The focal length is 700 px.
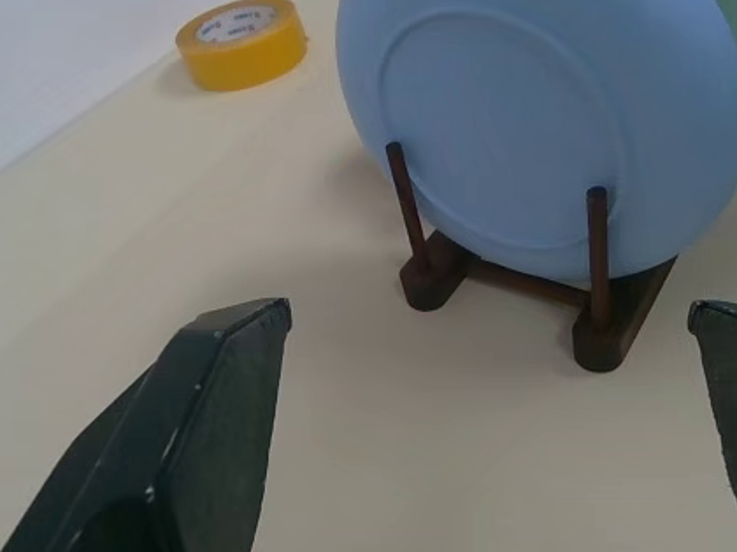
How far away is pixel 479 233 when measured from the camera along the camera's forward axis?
30.0 centimetres

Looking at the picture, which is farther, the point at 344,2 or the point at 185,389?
the point at 344,2

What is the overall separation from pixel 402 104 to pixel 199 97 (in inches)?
13.59

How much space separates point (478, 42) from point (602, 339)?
0.131 metres

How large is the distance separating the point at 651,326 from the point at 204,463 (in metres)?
0.275

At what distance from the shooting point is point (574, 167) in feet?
0.813

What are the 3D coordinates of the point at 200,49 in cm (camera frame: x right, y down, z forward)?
(-13.1, -17.9, 55.9)

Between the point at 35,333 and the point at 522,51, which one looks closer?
the point at 522,51

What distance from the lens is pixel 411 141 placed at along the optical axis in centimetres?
28.6

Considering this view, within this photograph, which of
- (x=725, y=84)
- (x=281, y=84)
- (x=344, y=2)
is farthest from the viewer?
(x=281, y=84)

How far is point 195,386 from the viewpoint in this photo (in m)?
0.071

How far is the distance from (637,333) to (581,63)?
0.449 ft

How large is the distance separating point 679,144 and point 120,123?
467 millimetres

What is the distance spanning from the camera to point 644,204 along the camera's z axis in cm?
24.6

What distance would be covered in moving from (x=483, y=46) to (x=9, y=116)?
450 mm

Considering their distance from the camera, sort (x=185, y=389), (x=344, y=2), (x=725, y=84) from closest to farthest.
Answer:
1. (x=185, y=389)
2. (x=725, y=84)
3. (x=344, y=2)

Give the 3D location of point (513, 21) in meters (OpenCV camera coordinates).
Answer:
(0.047, -0.083, 0.222)

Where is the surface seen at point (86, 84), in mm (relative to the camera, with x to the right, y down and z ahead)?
(-234, -161, 601)

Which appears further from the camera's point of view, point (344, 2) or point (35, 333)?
point (35, 333)

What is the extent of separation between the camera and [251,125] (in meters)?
0.522

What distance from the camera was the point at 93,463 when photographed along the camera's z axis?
0.064m

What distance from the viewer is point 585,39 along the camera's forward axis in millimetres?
215

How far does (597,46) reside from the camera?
0.214 m
